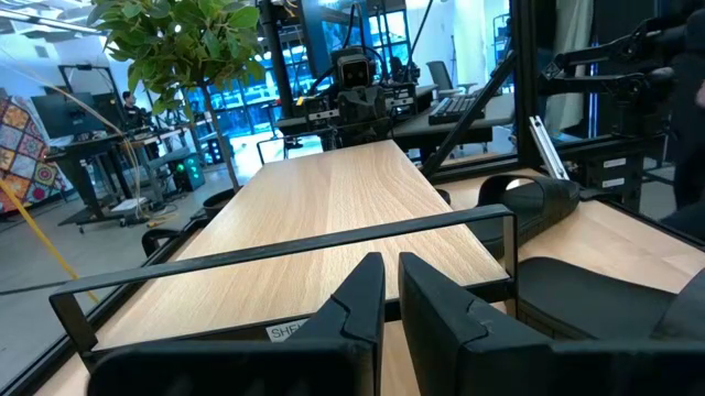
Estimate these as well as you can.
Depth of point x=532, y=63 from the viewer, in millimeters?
662 mm
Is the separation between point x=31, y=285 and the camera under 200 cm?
No
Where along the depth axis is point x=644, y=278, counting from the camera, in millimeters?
337 mm
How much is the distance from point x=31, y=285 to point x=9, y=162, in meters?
2.635 m
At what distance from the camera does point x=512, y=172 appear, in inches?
29.2 in
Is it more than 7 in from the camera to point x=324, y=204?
Yes
